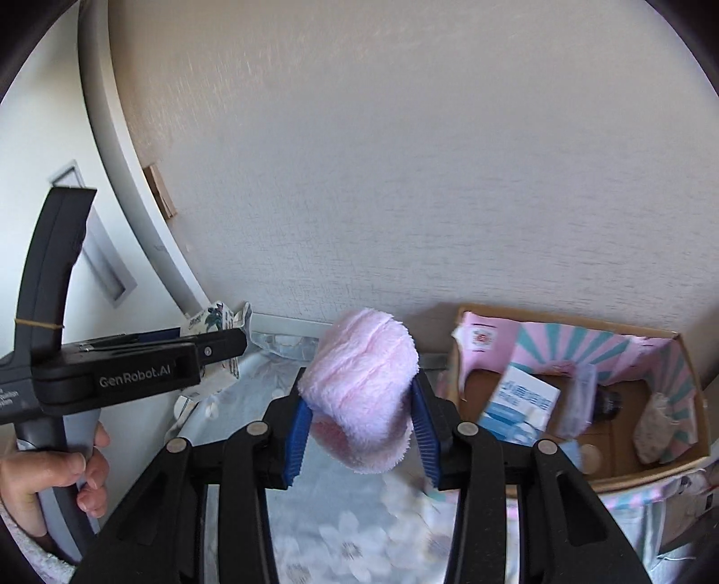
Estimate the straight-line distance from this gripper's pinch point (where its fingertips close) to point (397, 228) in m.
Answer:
0.165

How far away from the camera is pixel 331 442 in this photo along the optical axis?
11.2 centimetres

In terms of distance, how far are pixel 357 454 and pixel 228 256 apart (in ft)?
1.064

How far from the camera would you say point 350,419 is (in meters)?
0.098

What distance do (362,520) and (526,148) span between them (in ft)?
1.175

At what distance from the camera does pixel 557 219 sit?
18.0 centimetres

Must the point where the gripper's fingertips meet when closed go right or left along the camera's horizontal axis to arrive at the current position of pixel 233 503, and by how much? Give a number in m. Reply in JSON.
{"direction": "left", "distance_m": 0.029}

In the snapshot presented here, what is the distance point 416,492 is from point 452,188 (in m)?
0.286

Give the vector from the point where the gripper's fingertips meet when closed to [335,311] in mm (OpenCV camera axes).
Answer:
(-30, -24, 231)

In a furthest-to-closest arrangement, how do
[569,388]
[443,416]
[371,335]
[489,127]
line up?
[569,388], [489,127], [371,335], [443,416]

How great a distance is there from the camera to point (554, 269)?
20.7 cm

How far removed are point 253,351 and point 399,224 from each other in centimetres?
28.7

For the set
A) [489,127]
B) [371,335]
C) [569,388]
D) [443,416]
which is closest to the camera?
[443,416]

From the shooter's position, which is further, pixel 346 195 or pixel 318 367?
pixel 346 195

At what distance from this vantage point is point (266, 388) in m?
0.345

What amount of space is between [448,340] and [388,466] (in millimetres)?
227

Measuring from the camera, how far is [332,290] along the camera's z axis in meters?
0.334

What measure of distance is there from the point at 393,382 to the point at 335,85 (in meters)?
0.219

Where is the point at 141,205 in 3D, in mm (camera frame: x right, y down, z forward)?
(-275, -123, 257)

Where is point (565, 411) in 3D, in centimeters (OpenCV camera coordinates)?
(23.1, 12.2, 22.3)

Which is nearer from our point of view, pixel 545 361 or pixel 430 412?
pixel 430 412

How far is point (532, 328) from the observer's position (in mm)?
231

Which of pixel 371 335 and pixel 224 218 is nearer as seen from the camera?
pixel 371 335

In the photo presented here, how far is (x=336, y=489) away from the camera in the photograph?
9.25 inches

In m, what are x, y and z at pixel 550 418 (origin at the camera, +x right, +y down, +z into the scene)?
(0.210, 0.127, 0.225)

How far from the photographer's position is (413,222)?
0.241m

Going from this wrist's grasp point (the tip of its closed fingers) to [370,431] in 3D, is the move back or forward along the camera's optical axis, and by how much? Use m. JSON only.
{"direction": "back", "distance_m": 0.028}
